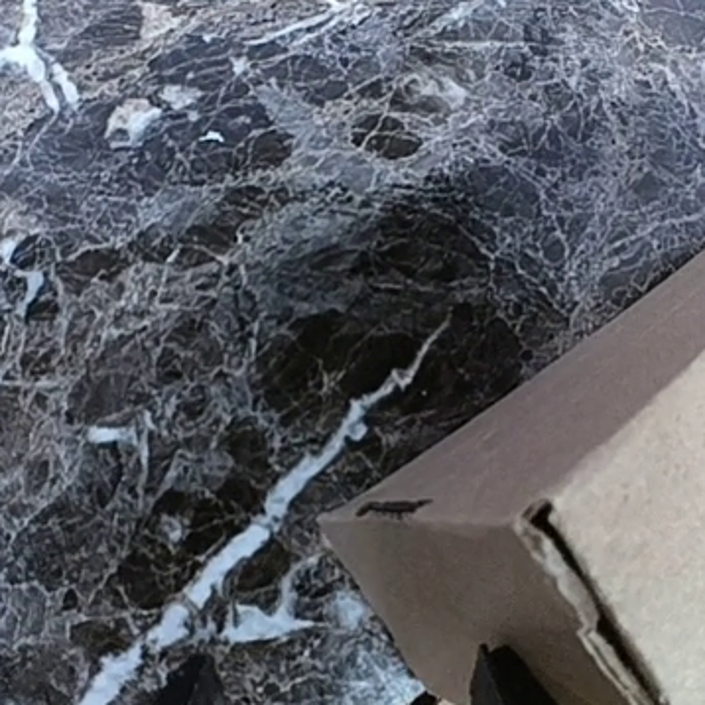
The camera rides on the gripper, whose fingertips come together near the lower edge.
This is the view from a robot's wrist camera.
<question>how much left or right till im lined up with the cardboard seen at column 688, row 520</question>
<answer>3.6 cm right, roughly.</answer>
